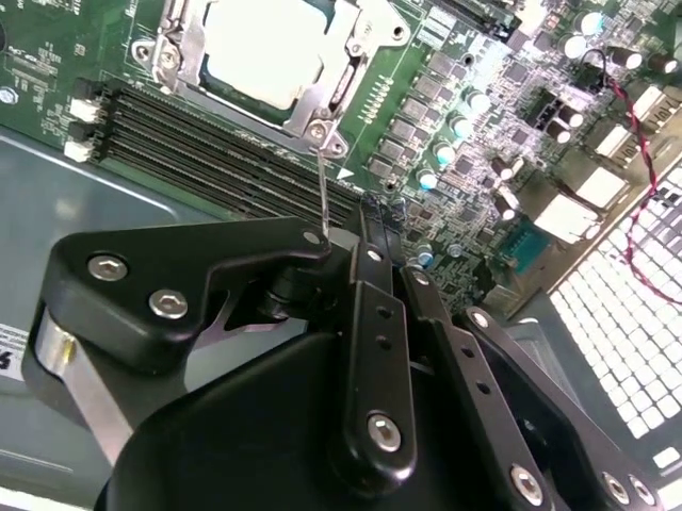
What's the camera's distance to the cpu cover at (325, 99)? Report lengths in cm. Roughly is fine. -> 18 cm
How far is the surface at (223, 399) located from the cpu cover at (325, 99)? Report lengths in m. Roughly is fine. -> 0.15 m
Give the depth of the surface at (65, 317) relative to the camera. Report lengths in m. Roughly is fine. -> 0.07 m
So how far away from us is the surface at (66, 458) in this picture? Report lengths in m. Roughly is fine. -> 0.25 m
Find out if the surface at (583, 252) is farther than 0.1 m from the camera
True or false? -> true
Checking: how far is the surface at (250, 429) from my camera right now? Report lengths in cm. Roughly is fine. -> 6 cm
